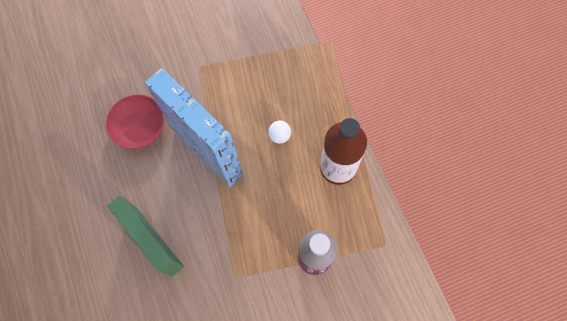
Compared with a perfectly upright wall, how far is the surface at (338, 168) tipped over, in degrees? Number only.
0

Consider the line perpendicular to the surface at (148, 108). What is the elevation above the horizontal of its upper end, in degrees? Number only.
50

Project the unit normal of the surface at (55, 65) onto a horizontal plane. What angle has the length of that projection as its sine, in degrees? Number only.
0

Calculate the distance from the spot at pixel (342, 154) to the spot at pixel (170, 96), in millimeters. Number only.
280

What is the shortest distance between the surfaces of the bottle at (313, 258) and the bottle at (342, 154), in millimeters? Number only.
113

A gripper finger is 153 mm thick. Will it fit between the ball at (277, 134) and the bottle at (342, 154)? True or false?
false

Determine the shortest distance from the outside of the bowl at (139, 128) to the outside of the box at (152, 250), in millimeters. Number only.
108

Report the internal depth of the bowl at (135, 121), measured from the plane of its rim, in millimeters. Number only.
27

